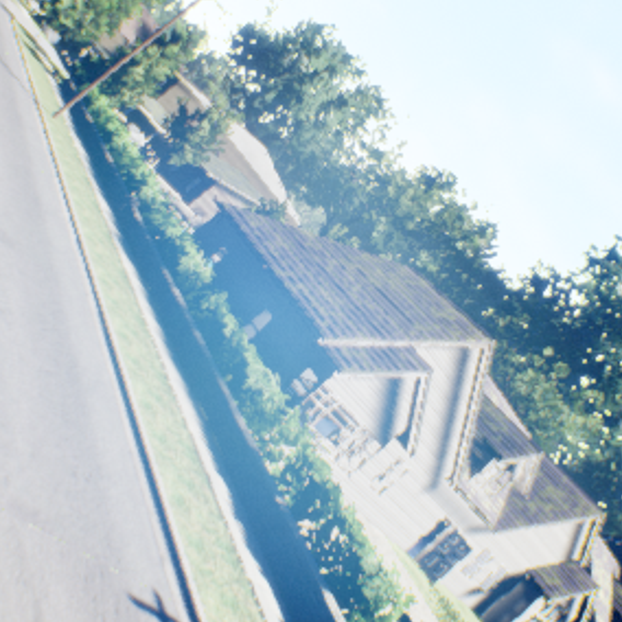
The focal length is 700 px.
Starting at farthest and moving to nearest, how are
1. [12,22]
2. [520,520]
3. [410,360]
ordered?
[12,22] → [520,520] → [410,360]

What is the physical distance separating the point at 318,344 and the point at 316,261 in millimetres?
5640

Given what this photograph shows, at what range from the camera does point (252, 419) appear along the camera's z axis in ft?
59.1

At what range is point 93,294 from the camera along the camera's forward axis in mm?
17327

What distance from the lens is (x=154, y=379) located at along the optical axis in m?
16.3

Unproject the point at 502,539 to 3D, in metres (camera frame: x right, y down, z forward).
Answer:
(8.72, 10.19, 32.68)

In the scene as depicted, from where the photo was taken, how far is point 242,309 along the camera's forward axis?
24951 millimetres

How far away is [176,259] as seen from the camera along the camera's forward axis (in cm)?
2602

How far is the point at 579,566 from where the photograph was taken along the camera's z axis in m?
36.1

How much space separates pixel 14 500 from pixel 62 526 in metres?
0.78

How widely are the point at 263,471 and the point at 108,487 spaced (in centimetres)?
545

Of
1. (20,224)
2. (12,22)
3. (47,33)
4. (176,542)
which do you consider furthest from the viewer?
(47,33)

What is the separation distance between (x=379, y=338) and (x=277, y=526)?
8904 millimetres

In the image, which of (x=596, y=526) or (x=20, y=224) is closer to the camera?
(x=20, y=224)

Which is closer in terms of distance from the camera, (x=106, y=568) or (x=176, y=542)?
(x=106, y=568)

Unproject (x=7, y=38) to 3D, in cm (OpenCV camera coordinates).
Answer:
(-1695, -1537, 3839)

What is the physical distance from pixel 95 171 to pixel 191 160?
17680 millimetres

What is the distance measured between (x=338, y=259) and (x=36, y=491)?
64.2 ft

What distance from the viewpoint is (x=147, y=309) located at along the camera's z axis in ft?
67.6

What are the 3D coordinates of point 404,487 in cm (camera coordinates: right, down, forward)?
(362, 664, 2771)

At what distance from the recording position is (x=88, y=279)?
18.0 m

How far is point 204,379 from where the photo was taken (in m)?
18.8

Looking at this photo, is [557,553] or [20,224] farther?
[557,553]
